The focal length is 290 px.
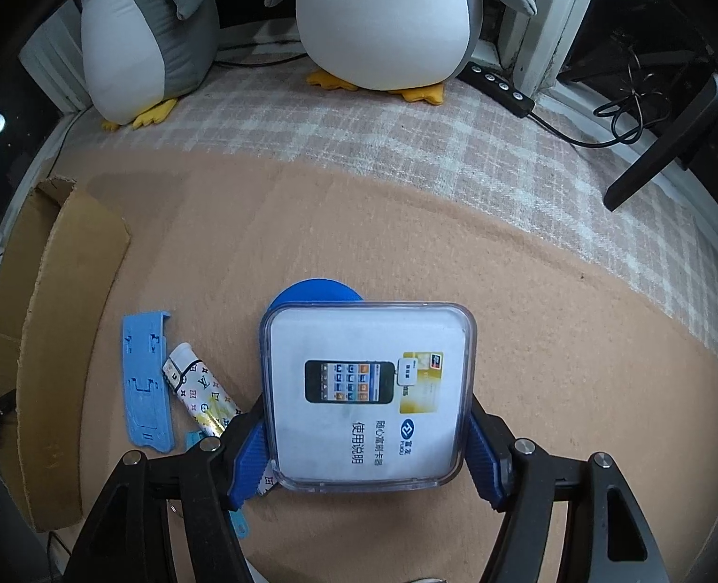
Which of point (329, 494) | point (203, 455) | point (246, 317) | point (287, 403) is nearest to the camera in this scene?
point (203, 455)

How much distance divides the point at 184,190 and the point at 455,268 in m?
0.178

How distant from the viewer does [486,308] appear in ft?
0.424

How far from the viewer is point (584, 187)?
0.492ft

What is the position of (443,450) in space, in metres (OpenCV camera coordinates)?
(0.029, 0.054, 0.086)

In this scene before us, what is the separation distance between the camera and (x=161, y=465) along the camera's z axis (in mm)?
59

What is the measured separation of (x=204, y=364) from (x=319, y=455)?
80 mm

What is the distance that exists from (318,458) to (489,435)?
57 millimetres

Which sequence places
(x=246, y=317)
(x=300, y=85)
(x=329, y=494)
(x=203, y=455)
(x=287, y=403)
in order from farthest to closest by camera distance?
(x=300, y=85), (x=246, y=317), (x=329, y=494), (x=287, y=403), (x=203, y=455)

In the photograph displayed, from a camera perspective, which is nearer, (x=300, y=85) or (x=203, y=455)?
(x=203, y=455)

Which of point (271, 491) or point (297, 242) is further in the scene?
point (297, 242)

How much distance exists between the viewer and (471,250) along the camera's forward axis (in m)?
0.138

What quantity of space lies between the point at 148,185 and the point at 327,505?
24.5cm

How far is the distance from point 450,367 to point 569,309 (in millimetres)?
94

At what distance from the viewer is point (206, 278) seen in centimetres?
14.3

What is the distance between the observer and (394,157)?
0.522 feet

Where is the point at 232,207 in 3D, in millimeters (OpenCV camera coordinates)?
(-75, -50, 155)

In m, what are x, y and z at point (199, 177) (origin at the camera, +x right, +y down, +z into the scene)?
(-0.108, -0.080, 0.166)

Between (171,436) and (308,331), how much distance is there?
109 millimetres

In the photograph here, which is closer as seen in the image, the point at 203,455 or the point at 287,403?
the point at 203,455

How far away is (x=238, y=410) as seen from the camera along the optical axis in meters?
0.115

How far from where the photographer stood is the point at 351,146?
0.538 ft

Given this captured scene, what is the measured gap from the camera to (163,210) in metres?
0.161
